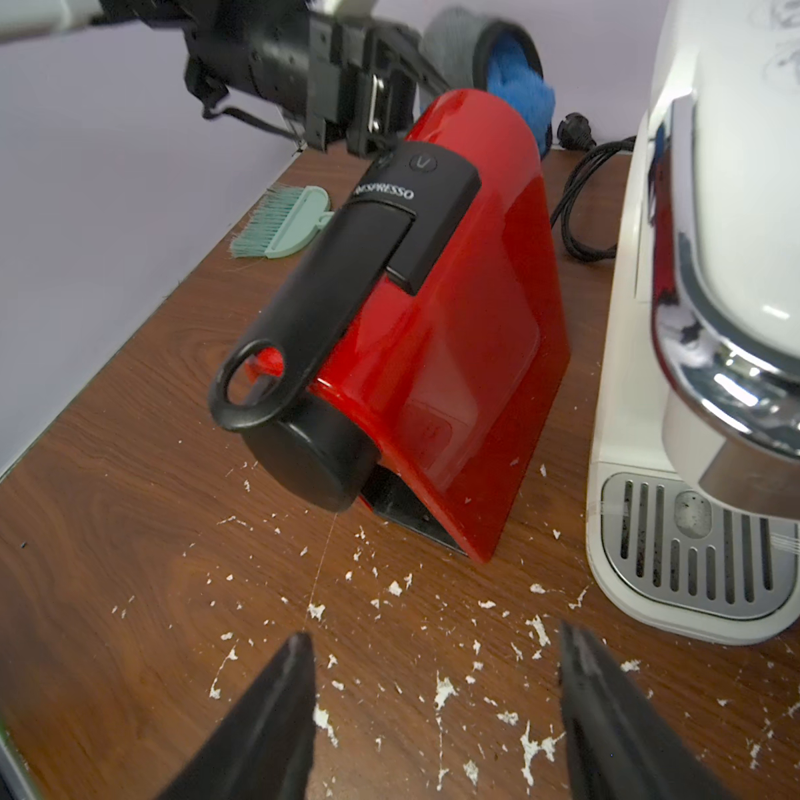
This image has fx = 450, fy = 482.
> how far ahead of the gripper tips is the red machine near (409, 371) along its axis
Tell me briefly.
10.8 cm ahead.
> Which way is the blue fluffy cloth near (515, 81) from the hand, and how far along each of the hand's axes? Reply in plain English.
5.6 cm to the right, 13.0 cm up and 26.7 cm forward from the fingertips.
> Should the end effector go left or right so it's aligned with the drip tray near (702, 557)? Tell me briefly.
Right, that's it.
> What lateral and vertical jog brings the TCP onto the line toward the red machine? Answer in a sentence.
You'd go 0.6 cm to the left and 1.6 cm up.
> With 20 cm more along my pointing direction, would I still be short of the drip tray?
no
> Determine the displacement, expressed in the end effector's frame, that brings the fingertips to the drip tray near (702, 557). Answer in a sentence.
The hand-frame displacement from the fingertips to the drip tray near (702, 557) is 15.9 cm to the right, 9.9 cm down and 13.0 cm forward.
